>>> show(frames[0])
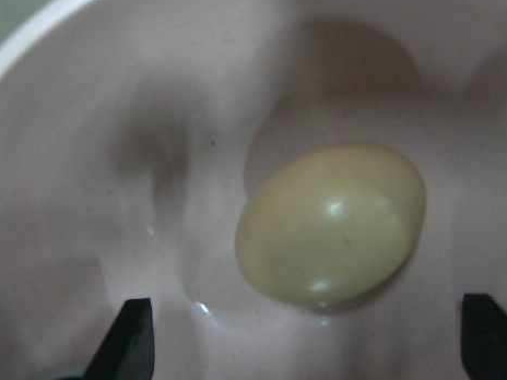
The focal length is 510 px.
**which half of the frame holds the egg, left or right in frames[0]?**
right

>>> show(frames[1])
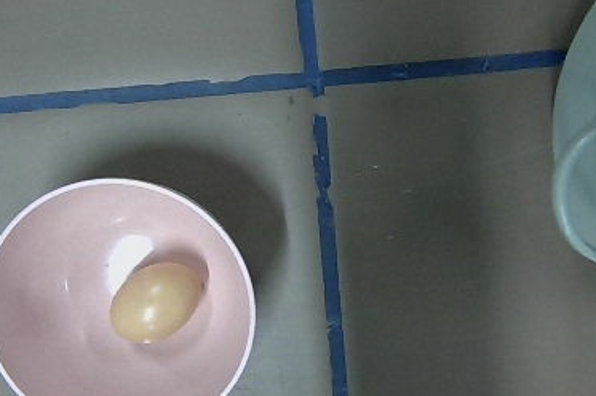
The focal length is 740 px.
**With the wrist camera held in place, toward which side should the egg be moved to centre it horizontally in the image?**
right

